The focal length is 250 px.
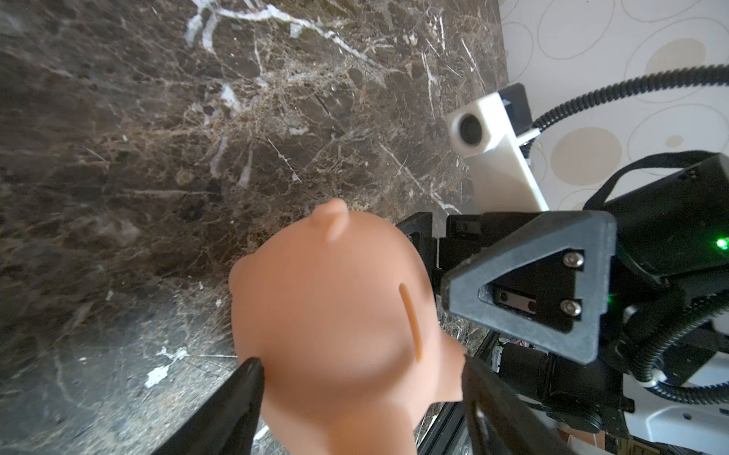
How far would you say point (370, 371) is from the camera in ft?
0.30

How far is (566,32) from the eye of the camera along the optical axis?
457 mm

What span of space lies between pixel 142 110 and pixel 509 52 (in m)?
0.64

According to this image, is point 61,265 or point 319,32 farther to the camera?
point 319,32

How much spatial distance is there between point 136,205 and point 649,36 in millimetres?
682

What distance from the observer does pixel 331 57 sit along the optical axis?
0.21 meters

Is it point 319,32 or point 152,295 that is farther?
point 319,32

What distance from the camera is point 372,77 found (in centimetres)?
23.8

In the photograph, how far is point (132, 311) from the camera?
0.405 ft

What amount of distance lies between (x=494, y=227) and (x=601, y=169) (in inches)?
19.40

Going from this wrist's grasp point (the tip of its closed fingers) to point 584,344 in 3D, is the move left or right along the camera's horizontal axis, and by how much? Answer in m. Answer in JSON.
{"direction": "right", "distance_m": 0.102}

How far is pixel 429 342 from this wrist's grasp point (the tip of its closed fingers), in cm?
3.3

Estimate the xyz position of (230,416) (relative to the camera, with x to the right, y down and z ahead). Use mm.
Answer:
(-37, 50, 72)

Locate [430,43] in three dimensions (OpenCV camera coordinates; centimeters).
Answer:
(8.4, -20.7, 30.6)

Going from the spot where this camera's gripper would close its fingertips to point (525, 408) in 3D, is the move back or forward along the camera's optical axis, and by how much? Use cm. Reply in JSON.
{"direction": "back", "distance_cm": 2.7}

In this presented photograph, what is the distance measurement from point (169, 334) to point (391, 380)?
118 mm

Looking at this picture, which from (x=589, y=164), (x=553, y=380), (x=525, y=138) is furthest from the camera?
(x=589, y=164)

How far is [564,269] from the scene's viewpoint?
119 mm

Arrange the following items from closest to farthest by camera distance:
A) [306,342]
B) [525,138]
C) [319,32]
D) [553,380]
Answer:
1. [306,342]
2. [525,138]
3. [319,32]
4. [553,380]

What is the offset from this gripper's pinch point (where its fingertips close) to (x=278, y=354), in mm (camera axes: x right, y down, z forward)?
(-30, -7, -3)

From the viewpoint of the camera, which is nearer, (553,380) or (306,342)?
(306,342)

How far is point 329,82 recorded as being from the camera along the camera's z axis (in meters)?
0.20

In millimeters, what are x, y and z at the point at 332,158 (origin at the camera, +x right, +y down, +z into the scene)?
(-23, -52, 205)

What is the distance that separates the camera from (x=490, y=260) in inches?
4.38

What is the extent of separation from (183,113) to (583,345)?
22.7 cm

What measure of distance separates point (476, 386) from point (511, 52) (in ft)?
2.10

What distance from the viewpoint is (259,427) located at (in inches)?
6.42
